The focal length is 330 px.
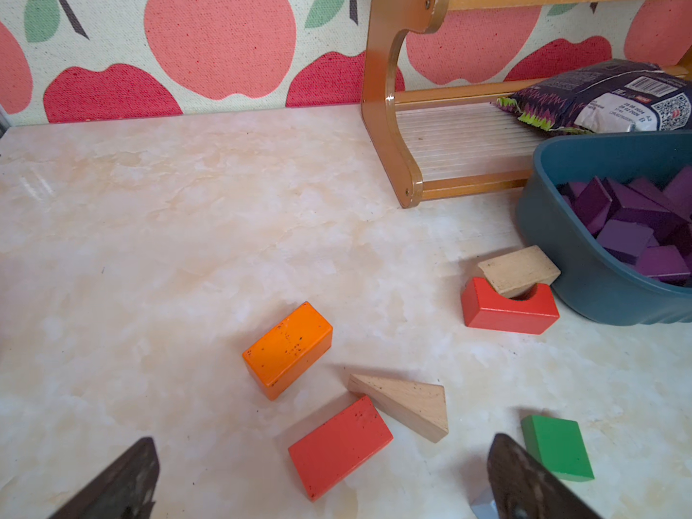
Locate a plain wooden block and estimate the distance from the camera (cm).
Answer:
(517, 275), 26.9 cm

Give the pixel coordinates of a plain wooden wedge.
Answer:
[406, 404]

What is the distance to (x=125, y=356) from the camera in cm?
23.3

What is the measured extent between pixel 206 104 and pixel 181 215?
0.22 m

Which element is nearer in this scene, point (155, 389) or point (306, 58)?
point (155, 389)

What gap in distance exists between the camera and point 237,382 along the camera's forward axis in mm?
230

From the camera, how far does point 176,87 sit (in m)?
0.44

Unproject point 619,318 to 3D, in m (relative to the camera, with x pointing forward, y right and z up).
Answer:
(0.256, 0.198, -0.040)

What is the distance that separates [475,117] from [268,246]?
0.33 metres

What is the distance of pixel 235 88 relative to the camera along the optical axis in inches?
18.00

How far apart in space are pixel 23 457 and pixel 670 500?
1.320 ft

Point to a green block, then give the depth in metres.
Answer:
[557,447], 0.210 metres

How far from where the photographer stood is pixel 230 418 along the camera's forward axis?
215 mm

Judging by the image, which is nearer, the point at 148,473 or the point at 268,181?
the point at 148,473

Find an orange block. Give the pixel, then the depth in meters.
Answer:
[287, 348], 0.217 meters

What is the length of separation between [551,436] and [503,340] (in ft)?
0.23

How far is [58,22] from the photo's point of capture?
36.1 cm

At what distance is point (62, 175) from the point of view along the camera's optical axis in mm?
344

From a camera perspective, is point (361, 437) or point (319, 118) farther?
point (319, 118)

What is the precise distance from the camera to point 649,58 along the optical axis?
524mm

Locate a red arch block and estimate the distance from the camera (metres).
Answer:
(510, 308), 0.252 metres

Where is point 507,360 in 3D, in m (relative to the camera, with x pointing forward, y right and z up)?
(0.257, 0.120, -0.072)
